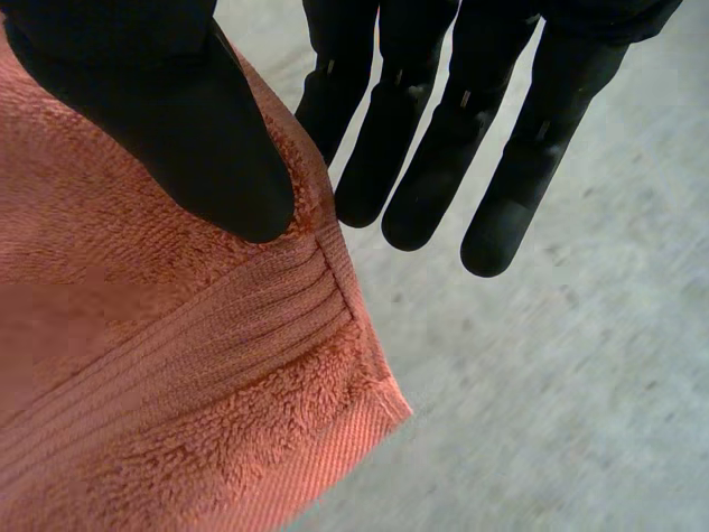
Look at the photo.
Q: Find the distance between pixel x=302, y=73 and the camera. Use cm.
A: 66.1
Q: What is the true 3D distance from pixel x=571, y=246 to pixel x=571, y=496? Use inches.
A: 14.1
